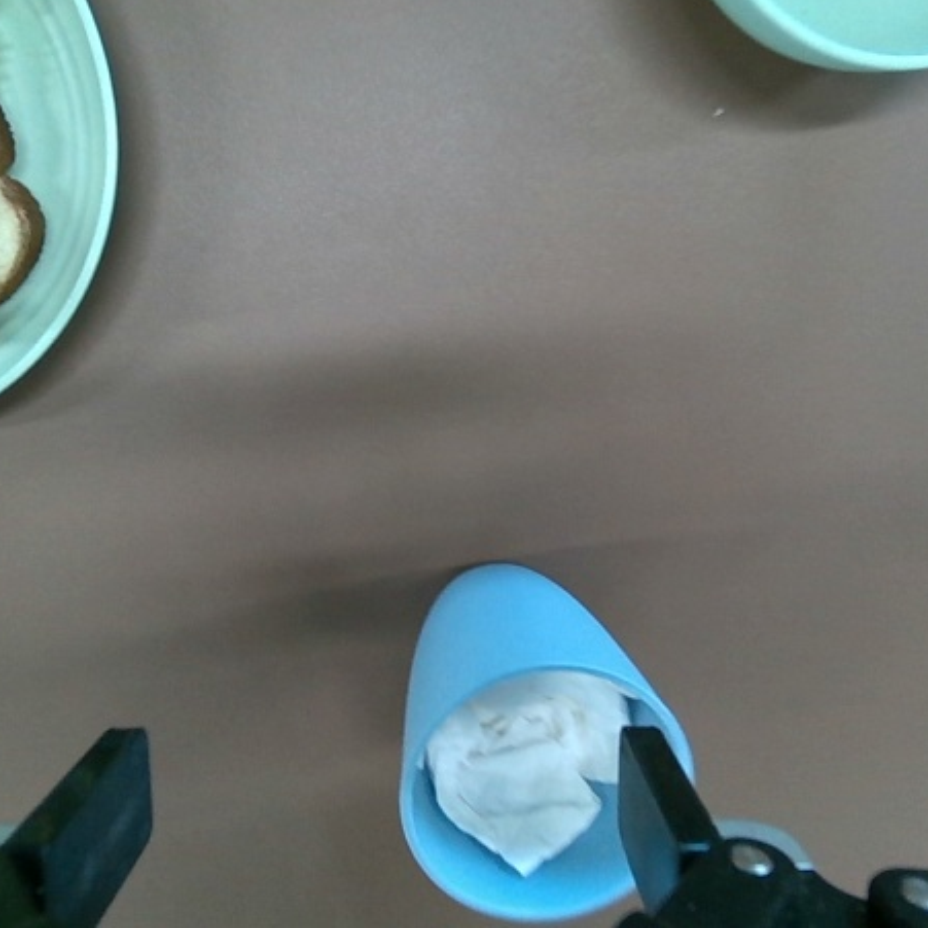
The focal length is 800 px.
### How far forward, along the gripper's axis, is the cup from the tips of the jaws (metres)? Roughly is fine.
0.08

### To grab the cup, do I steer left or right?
right

